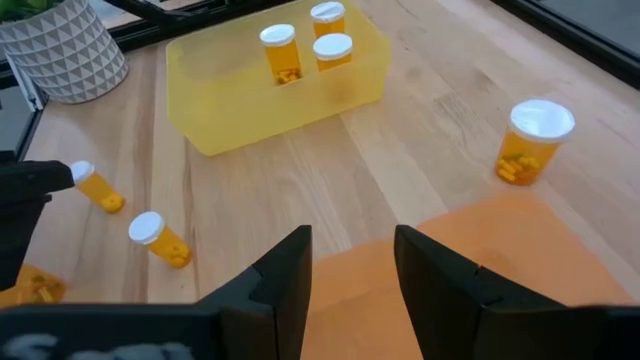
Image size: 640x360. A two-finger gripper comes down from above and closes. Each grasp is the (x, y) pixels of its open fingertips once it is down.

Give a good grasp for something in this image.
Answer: [[142, 264], [185, 222]]

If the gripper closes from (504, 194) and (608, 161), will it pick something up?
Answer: No

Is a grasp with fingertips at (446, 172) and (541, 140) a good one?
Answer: No

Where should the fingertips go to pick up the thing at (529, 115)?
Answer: [[489, 132], [573, 159]]

